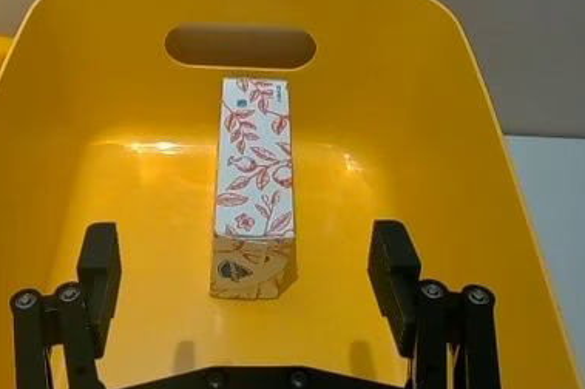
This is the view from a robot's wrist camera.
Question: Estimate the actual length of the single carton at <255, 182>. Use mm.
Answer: About 113 millimeters

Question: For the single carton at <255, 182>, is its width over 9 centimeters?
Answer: No

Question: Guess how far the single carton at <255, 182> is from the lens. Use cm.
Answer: About 28.4 centimeters

